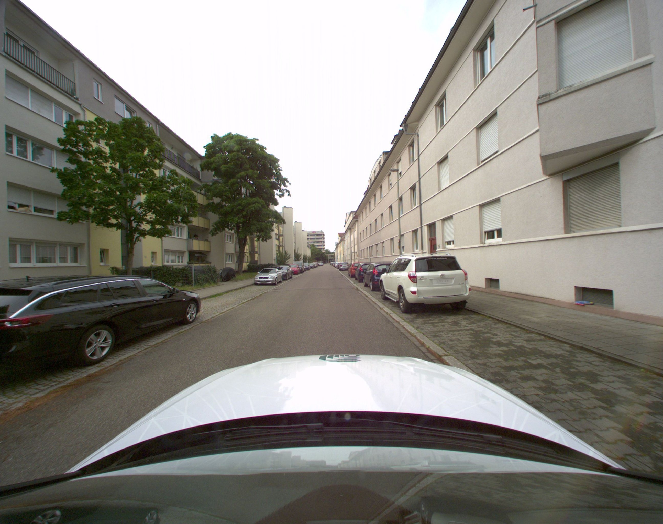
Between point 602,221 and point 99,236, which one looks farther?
point 99,236

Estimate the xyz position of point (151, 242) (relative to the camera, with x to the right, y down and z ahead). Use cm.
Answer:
(-1640, -155, 2198)

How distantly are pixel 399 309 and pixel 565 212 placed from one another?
487 cm

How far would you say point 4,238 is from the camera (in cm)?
1200

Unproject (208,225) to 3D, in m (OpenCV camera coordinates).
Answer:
(-15.99, -4.29, 30.95)

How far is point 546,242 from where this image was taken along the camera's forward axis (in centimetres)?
677

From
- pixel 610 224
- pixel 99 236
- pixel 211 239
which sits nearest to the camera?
pixel 610 224

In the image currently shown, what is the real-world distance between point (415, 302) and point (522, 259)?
12.0 feet

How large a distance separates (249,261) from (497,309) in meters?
39.5

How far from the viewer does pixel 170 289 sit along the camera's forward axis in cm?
644

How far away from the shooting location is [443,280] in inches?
246

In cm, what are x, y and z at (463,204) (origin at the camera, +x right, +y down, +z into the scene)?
(552, -238, 1072)

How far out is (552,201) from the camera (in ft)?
21.4

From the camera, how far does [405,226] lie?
750 inches

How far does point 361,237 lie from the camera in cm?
4298

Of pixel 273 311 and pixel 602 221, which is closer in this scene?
pixel 602 221

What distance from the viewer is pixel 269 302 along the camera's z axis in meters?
10.2

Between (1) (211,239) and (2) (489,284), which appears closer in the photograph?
(2) (489,284)

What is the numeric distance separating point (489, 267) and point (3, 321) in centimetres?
1180

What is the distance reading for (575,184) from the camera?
6044 mm

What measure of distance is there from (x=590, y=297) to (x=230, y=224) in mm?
30228

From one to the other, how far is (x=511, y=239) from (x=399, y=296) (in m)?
4.18

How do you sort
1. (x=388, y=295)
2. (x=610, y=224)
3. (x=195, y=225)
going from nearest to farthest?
1. (x=610, y=224)
2. (x=388, y=295)
3. (x=195, y=225)
